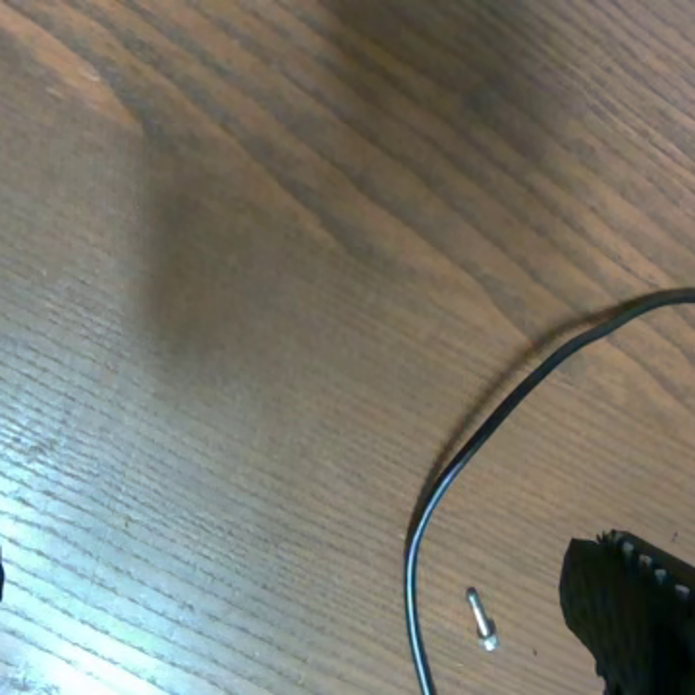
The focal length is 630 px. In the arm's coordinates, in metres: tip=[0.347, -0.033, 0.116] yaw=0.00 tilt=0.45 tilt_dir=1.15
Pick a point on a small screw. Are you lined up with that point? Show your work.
Small screw: pixel (485, 626)
Spot straight below the gripper: (210, 428)
Offset right in the picture ≈ 0.106 m
Offset up in the picture ≈ -0.079 m
Picture right, in the arm's axes = (cos(yaw), sin(yaw)) = (cos(0.00), sin(0.00)) = (1.000, 0.000)
Picture up, in the arm's axes = (-sin(yaw), cos(yaw)) = (0.000, 1.000)
Move = offset right * picture right + offset up * picture up = 0.106 * (1.000, 0.000) + (-0.079) * (0.000, 1.000) = (0.106, -0.079) m
Goal = tip + move = (0.347, -0.033) + (0.106, -0.079) = (0.453, -0.112) m
Distance to move = sqrt(0.106^2 + (-0.079)^2) = 0.132 m
Lined up (within 0.02 m)? 0.132 >= 0.02, so no
